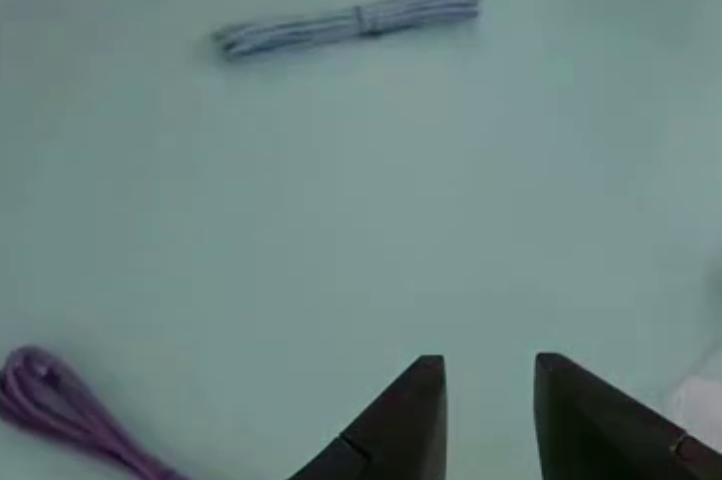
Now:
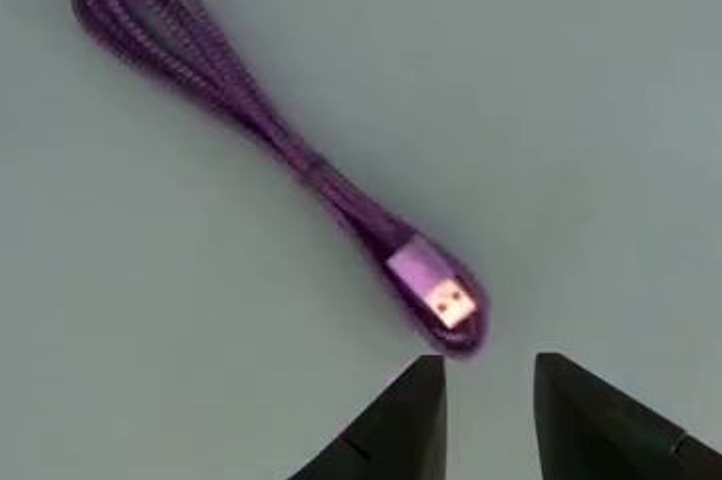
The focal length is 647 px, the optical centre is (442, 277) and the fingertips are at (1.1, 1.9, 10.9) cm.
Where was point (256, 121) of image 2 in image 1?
[121, 453]
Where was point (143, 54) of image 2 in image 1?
[40, 425]
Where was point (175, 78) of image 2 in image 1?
[62, 436]
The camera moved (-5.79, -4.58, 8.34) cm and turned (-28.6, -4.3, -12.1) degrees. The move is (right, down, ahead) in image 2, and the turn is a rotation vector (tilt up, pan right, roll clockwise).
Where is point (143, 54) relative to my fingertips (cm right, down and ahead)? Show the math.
In image 1: (40, 425)
Lens distortion: too large to triangulate
Depth ≈ 19.0 cm
Right of the camera = (x − centre x) × depth ÷ focal length = (143 − 442) × 19.0 ÷ 647 = -8.8 cm
Down from the camera = (y − centre y) × depth ÷ focal length = (54 − 277) × 19.0 ÷ 647 = -6.5 cm
Offset = (right, down, depth) − fingertips = (-8.8, -6.5, 19.0) − (1.1, 1.9, 10.9) = (-9.9, -8.4, 8.1) cm
Between the fingers? no
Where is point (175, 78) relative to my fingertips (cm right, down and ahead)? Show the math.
In image 1: (62, 436)
Lens distortion: too large to triangulate
Depth ≈ 19.3 cm
Right of the camera = (x − centre x) × depth ÷ focal length = (175 − 442) × 19.3 ÷ 647 = -8.0 cm
Down from the camera = (y − centre y) × depth ÷ focal length = (78 − 277) × 19.3 ÷ 647 = -5.9 cm
Offset = (right, down, depth) − fingertips = (-8.0, -5.9, 19.3) − (1.1, 1.9, 10.9) = (-9.1, -7.8, 8.4) cm
Between the fingers? no
